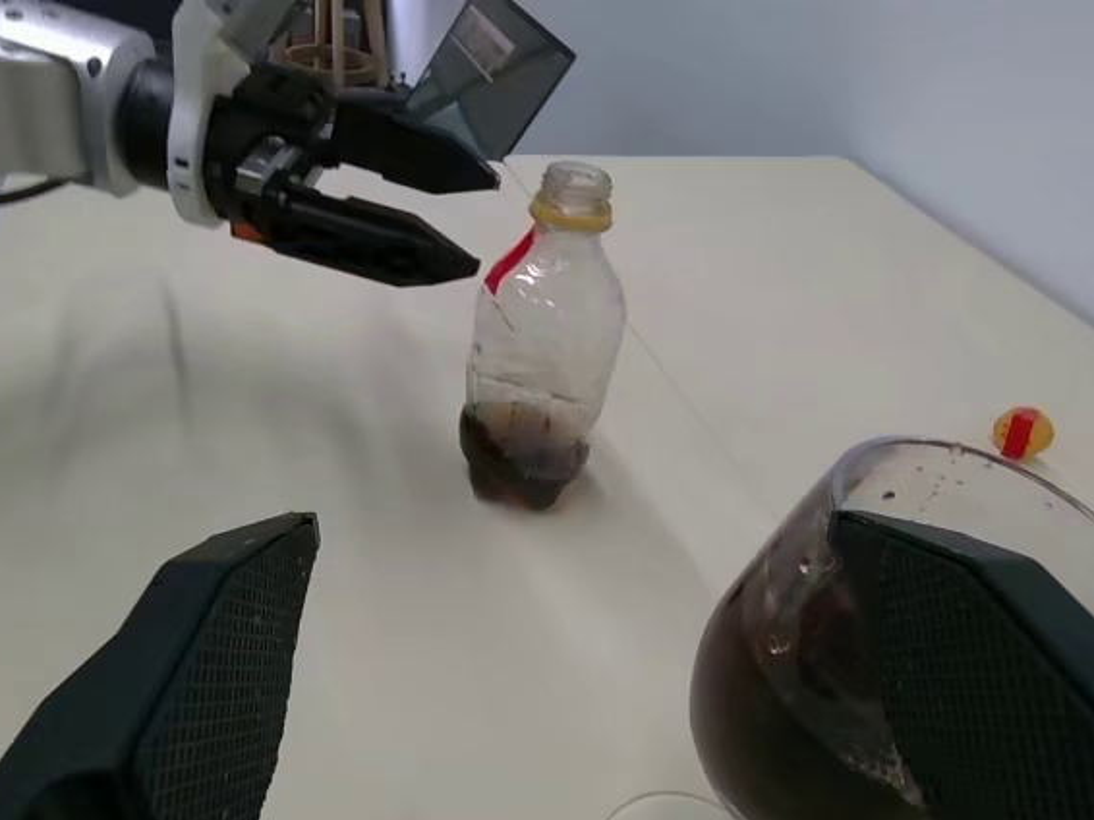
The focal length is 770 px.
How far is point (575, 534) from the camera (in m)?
0.35
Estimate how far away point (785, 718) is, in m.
0.14
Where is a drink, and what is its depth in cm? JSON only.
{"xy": [522, 455], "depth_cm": 34.3}
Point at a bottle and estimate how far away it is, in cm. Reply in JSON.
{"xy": [549, 318], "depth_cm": 30.1}
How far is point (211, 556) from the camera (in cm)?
8.0
